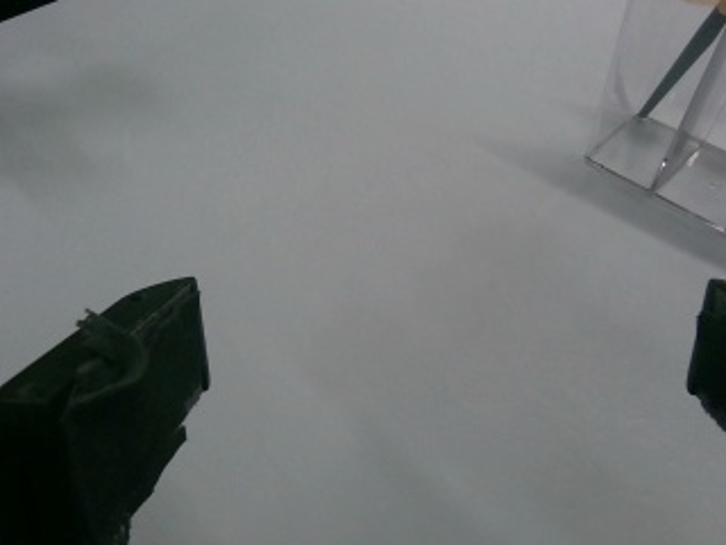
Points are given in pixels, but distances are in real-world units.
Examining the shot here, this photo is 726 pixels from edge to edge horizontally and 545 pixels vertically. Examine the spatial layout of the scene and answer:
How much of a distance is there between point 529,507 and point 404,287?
0.110 m

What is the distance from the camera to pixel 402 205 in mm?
273

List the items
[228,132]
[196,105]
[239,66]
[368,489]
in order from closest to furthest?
[368,489]
[228,132]
[196,105]
[239,66]

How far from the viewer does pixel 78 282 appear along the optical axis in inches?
10.67

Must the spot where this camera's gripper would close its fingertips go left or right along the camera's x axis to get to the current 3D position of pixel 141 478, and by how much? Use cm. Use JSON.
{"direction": "left", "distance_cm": 4.7}

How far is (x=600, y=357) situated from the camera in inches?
8.08

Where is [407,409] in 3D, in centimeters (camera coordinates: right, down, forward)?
(1.9, 5.7, 20.5)

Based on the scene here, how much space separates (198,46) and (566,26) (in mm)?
288

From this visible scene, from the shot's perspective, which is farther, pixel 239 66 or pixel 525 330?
pixel 239 66

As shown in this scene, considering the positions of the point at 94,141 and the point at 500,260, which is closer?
the point at 500,260

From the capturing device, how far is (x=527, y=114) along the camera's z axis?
1.002 feet

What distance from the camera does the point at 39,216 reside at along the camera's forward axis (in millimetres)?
307

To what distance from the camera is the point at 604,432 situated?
0.187 m

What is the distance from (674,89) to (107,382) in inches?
9.76

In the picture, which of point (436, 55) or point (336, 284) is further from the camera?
point (436, 55)

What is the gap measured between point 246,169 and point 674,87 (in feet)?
0.767

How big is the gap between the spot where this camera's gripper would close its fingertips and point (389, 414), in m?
0.107

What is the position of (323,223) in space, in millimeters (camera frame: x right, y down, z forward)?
(-21, -27, 273)

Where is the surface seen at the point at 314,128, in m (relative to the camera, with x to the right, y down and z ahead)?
(-0.031, -0.094, 0.324)

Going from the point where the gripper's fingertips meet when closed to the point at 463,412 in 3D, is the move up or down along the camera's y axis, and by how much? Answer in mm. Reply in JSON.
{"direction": "down", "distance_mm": 51}

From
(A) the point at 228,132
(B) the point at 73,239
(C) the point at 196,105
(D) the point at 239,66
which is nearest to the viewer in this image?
(B) the point at 73,239

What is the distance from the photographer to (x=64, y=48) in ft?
1.391

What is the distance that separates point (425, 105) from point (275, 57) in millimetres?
133

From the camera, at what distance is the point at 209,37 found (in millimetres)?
410

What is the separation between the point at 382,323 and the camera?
23.1cm

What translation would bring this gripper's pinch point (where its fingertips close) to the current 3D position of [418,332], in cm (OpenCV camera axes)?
(0.9, 2.1, 11.3)

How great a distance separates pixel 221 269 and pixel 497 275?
0.142 metres
